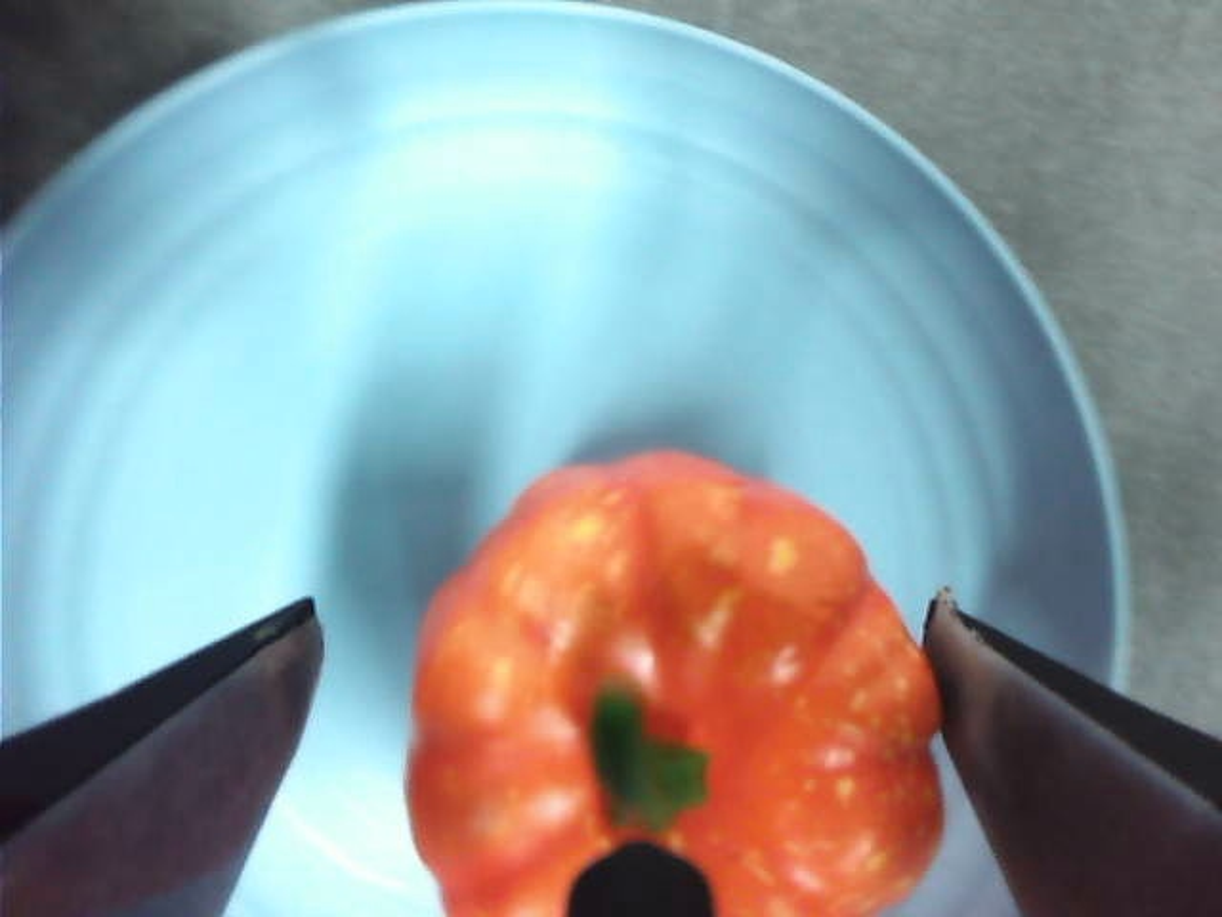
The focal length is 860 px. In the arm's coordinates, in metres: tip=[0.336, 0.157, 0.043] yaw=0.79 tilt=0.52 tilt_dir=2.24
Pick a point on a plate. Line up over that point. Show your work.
Plate: pixel (422, 256)
Spot straight below the gripper: (625, 622)
Error right in the picture ≈ -0.037 m
Error up in the picture ≈ 0.066 m
Picture right, in the arm's axes = (cos(yaw), sin(yaw)) = (cos(0.79), sin(0.79)) = (0.704, 0.710)
Picture up, in the arm's axes = (-sin(yaw), cos(yaw)) = (-0.710, 0.704)
Move = error right · picture right + error up · picture up = -0.037 · (0.704, 0.710) + 0.066 · (-0.710, 0.704) = (-0.073, 0.020) m
Goal = tip + move = (0.336, 0.157) + (-0.073, 0.020) = (0.263, 0.177) m
Distance to move = √((-0.073)² + 0.020²) = 0.076 m
Lined up already (within 0.02 m)? 0.076 ≥ 0.02, so no
